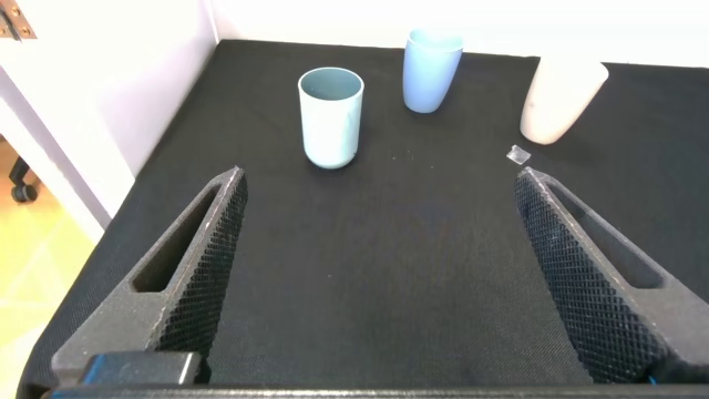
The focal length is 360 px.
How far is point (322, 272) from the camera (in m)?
0.343
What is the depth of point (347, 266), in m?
0.347
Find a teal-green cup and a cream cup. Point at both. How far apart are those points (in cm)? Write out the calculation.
Teal-green cup: pixel (331, 116), depth ~ 37.6 cm
Cream cup: pixel (562, 100), depth ~ 43.3 cm
Gap across the image ~ 28.0 cm
Depth gap = 43.3 - 37.6 = 5.7 cm
Straight-line distance = sqrt(gap across the image**2 + depth gap**2) = sqrt(28.0**2 + 5.7**2) = 28.6 cm
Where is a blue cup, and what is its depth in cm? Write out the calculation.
Position in the image: (430, 70)
Edges: (424, 112), (436, 29)
Size in the image = sqrt((436 - 424)**2 + (112 - 29)**2) = 84 px
Actual size ~ 11.3 cm
Distance = focal length * actual size / size in the image = 360 * 11.3 / 84 = 48.4 cm
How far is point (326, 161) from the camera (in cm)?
42.7
